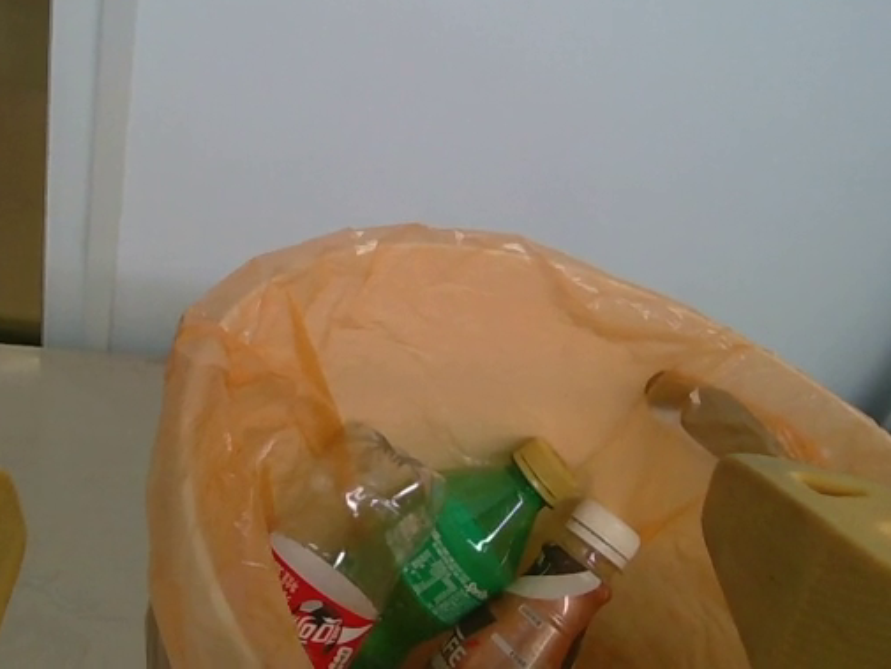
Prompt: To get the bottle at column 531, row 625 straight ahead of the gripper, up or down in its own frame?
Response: down

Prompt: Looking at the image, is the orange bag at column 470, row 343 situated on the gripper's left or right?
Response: right

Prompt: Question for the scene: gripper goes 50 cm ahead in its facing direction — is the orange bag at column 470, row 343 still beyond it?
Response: no

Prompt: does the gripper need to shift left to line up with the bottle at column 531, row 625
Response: no

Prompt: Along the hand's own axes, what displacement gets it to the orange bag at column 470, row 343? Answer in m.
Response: 0.056 m right, then 0.123 m down, then 0.215 m forward

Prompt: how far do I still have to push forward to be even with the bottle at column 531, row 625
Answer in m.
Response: 0.135 m

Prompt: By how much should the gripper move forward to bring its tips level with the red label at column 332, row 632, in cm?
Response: 11.5 cm

